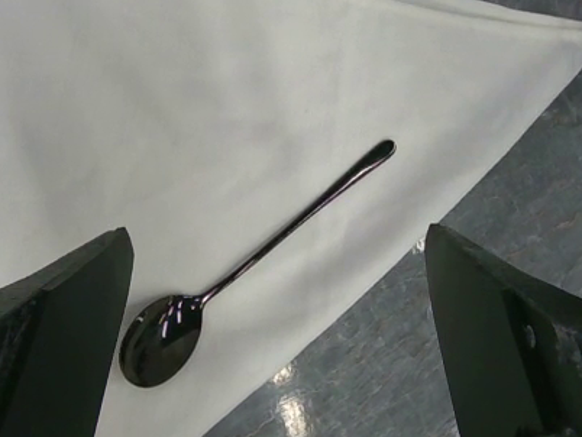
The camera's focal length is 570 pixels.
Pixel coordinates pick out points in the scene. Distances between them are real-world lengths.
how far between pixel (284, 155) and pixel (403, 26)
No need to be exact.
Approx. 12 centimeters
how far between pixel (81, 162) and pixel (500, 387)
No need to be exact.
Approx. 25 centimeters
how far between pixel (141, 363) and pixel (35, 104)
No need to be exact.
Approx. 14 centimeters
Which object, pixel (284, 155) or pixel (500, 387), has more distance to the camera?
Pixel (284, 155)
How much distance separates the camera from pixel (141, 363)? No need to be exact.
Approx. 29 centimeters
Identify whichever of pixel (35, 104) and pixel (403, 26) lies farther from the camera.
Pixel (403, 26)
